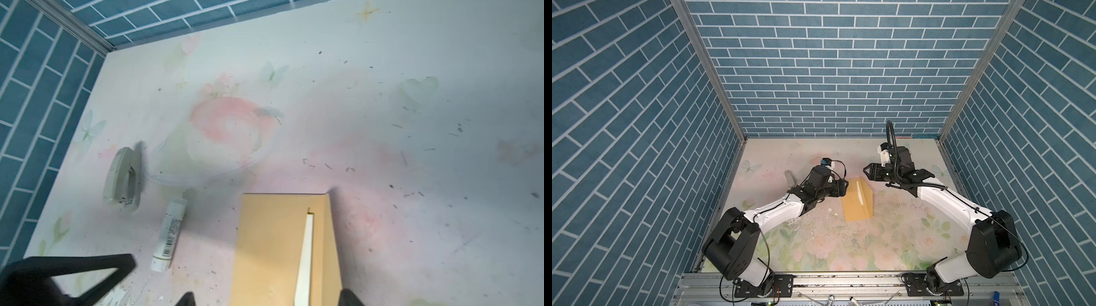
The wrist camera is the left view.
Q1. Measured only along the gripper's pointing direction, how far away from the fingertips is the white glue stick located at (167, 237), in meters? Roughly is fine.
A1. About 0.19 m.

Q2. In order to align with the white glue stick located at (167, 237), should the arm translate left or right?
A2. Left.

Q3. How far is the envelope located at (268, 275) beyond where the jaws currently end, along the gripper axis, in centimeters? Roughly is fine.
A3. About 13 cm.

